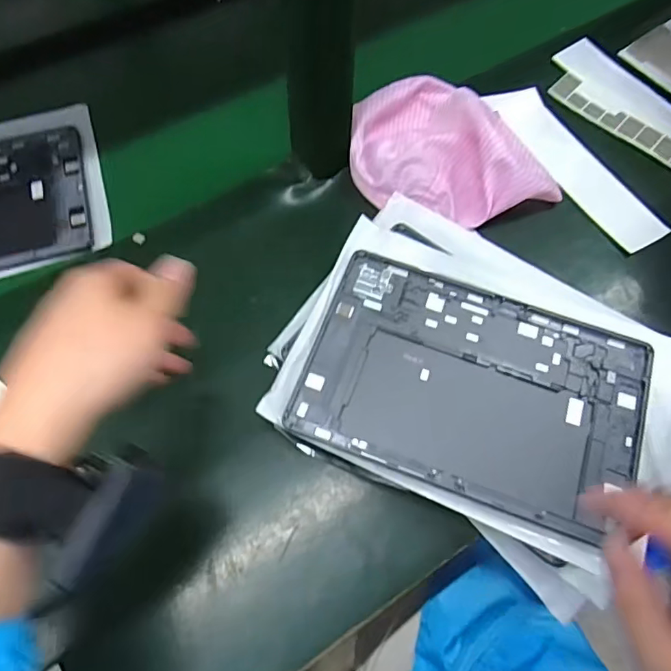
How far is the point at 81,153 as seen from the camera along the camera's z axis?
55.4 centimetres

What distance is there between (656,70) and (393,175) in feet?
1.32

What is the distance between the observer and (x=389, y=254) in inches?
18.05

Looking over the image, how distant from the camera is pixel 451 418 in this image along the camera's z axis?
39.7 cm

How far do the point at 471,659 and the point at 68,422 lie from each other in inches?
16.05

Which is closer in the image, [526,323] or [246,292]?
[526,323]

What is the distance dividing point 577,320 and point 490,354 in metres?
0.09

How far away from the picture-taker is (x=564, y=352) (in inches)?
16.64

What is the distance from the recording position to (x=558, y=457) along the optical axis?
38.9cm

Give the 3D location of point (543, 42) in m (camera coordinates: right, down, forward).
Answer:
(0.266, -0.374, 0.664)

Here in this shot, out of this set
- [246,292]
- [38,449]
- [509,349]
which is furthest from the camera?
[246,292]

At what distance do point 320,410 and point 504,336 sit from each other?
0.17 metres

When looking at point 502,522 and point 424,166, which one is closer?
point 502,522

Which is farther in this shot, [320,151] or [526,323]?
[320,151]

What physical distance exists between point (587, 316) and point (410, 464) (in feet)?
0.67

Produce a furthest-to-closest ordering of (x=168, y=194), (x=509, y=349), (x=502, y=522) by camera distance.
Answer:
(x=168, y=194) → (x=509, y=349) → (x=502, y=522)

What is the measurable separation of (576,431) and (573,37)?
1.725 ft

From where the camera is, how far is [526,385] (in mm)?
408

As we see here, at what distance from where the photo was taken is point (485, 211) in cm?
50.1

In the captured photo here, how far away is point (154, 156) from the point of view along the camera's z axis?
0.58 m

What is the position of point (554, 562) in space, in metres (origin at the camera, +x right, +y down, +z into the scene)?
(0.152, 0.158, 0.362)

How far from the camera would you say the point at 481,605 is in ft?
1.62

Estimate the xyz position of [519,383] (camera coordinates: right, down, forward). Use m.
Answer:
(0.145, 0.038, 0.409)
